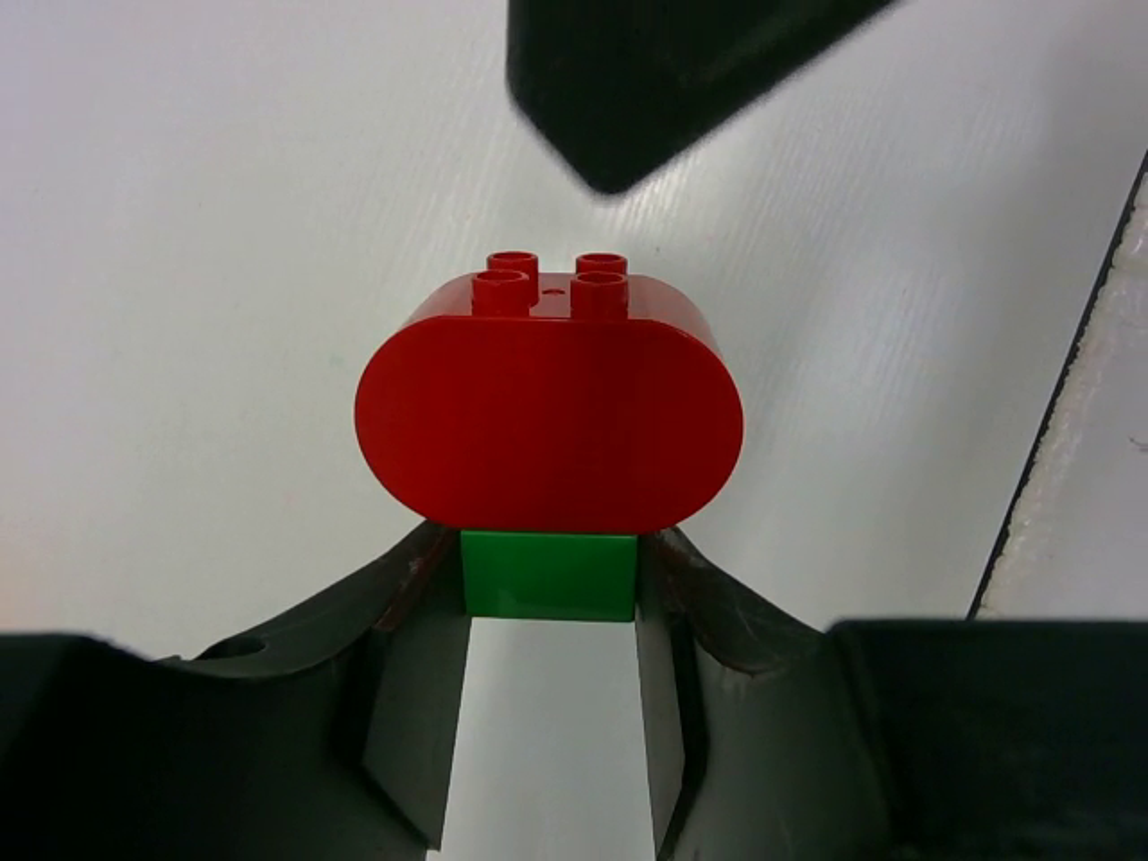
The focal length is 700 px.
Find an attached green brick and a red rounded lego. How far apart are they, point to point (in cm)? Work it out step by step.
Attached green brick: at (524, 574), depth ≈ 12.8 cm
Red rounded lego: at (547, 402), depth ≈ 11.0 cm
Difference across the image ≈ 3.1 cm
Depth difference = 12.8 - 11.0 = 1.8 cm
Straight-line distance = √(difference across the image² + depth difference²) = √(3.1² + 1.8²) = 3.6 cm
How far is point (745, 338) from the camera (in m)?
0.331
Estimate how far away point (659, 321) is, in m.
0.104
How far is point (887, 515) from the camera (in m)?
0.331
